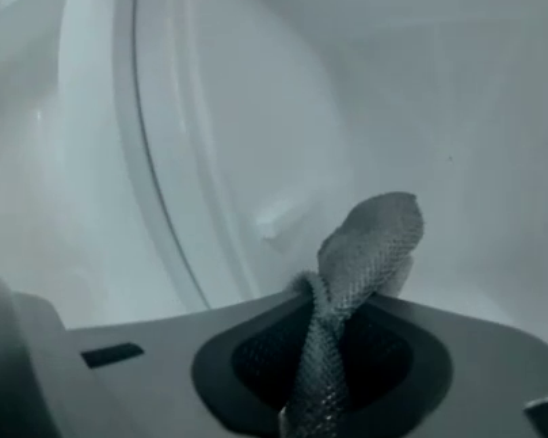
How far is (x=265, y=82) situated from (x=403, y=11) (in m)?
0.14

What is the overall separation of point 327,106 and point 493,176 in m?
0.16

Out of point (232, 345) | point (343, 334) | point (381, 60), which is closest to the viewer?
point (232, 345)

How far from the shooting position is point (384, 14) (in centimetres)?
10.1

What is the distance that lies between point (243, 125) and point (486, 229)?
244 millimetres

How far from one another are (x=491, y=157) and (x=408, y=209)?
0.12 m

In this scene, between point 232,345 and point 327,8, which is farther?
point 327,8

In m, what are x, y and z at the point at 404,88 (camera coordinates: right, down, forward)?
(0.103, -0.107, 0.123)

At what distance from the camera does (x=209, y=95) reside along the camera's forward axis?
0.16 metres

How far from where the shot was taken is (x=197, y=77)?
0.16 m

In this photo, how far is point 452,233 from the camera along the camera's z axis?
0.14 m

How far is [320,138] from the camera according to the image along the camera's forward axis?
170mm

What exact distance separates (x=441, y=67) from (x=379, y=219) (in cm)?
14.5

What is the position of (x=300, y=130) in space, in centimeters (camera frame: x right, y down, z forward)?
(2.1, -7.7, 16.9)

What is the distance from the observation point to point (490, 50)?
70 millimetres

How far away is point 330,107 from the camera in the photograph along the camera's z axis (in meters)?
0.16

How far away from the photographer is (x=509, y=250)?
0.12 meters

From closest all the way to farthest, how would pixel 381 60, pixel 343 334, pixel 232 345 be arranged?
pixel 232 345, pixel 343 334, pixel 381 60

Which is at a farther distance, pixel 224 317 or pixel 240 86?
pixel 240 86

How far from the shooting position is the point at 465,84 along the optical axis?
95mm

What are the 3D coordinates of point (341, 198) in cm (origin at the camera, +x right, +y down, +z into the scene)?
(6.2, -1.8, 18.2)

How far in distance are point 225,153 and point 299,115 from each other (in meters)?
0.07
